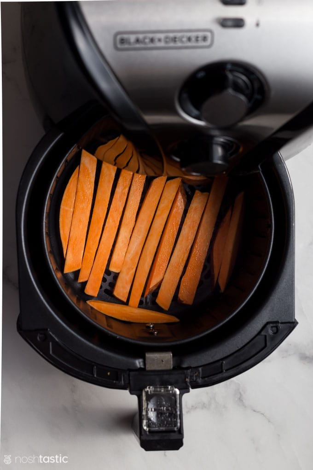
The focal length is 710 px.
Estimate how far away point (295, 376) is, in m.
0.75
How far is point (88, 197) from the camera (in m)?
0.67
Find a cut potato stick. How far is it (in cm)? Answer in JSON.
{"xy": [153, 239], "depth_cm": 68.9}
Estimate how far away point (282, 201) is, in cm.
61.1
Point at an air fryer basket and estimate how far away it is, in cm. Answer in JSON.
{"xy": [206, 296], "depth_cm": 69.8}
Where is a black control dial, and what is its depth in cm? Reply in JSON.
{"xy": [222, 93], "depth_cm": 49.4}
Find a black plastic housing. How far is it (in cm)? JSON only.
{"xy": [129, 354], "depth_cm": 60.7}
